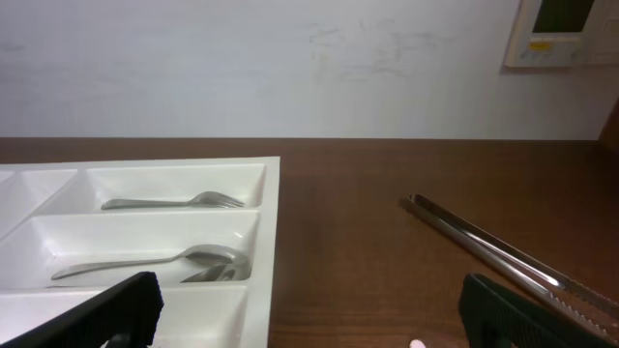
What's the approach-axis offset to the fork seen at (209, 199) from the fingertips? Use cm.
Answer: 30 cm ahead.
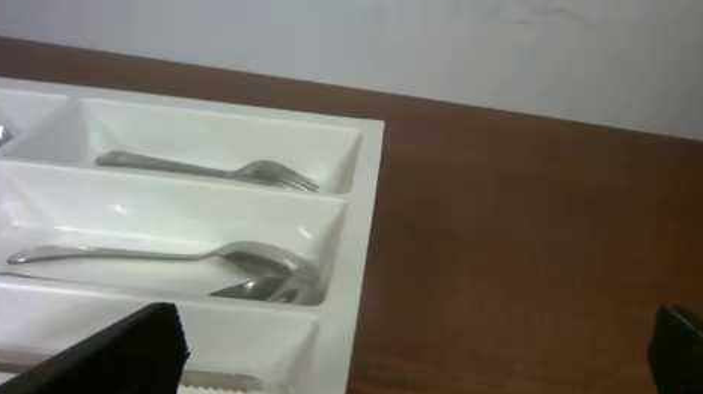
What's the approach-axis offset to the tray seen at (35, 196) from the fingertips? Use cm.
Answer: 21 cm ahead.
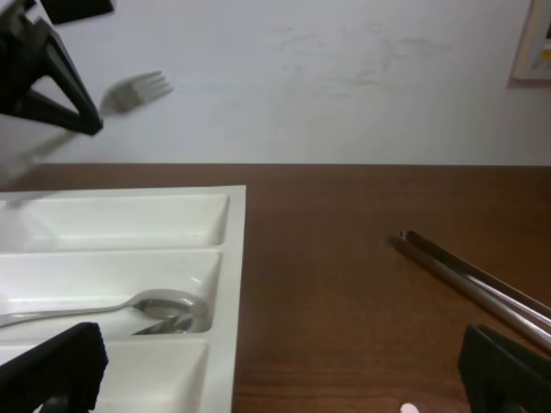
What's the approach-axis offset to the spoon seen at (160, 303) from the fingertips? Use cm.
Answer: 19 cm ahead.
